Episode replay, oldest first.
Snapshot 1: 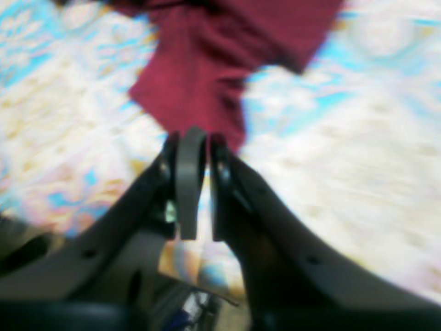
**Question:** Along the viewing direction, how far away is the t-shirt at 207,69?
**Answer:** Its depth is about 7.5 inches.

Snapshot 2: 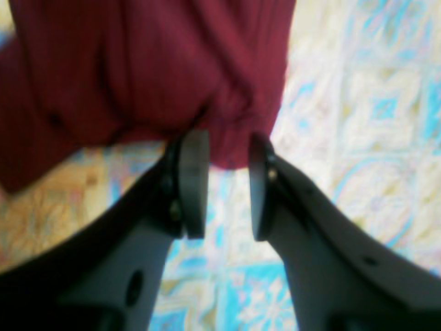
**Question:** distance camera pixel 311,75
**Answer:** I'd say 8.0 inches.

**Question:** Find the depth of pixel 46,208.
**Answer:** Roughly 6.8 inches.

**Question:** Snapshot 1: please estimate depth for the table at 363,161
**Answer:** Roughly 6.5 inches.

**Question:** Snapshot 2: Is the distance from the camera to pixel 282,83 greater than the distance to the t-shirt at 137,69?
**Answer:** yes

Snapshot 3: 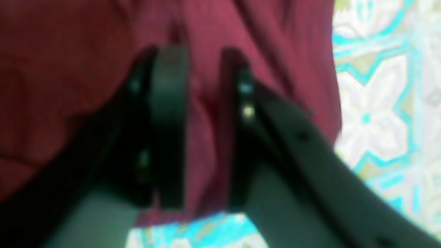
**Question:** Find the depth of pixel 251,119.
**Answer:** About 3.5 inches.

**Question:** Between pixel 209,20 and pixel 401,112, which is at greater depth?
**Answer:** I think pixel 401,112.

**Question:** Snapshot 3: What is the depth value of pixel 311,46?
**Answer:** About 8.2 inches.

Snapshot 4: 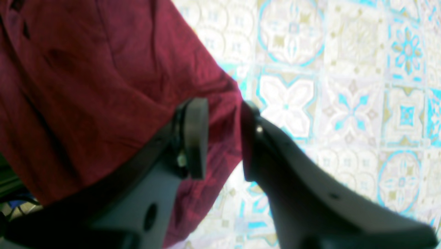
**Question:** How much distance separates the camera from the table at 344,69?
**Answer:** It's roughly 9.0 inches from the lens.

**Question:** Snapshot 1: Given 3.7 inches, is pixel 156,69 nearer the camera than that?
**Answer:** no

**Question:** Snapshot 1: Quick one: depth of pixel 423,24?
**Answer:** About 7.0 inches from the camera.

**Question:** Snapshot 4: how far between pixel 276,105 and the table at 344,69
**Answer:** Roughly 4.0 inches.

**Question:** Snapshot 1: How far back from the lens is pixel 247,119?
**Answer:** Looks like 7.1 inches.

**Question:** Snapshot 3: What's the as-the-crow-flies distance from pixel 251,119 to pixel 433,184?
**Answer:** It comes to 9.3 inches.

